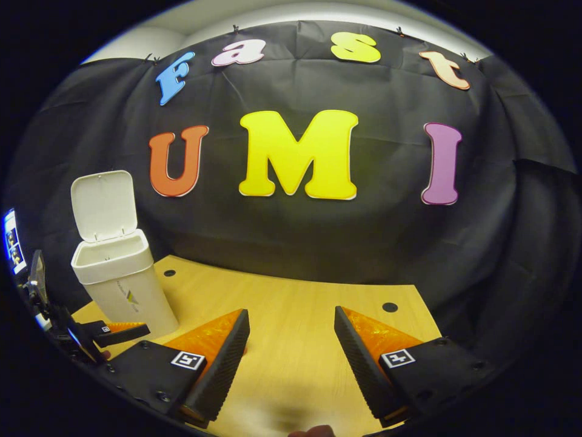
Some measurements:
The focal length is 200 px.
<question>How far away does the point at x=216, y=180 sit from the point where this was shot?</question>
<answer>61.5 cm</answer>
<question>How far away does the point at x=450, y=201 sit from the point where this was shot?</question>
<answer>48.7 cm</answer>
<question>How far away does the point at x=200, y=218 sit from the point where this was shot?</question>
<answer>65.7 cm</answer>
